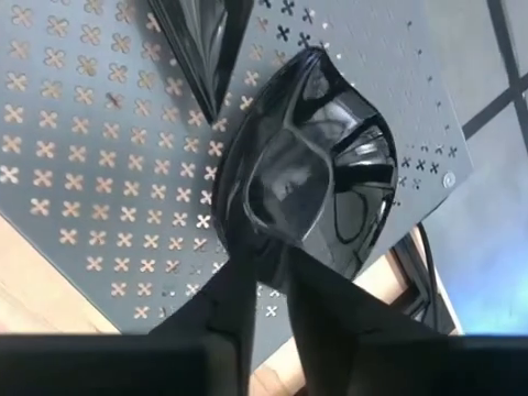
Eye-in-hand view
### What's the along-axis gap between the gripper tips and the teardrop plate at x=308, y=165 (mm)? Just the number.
50

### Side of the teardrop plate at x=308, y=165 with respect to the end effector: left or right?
right

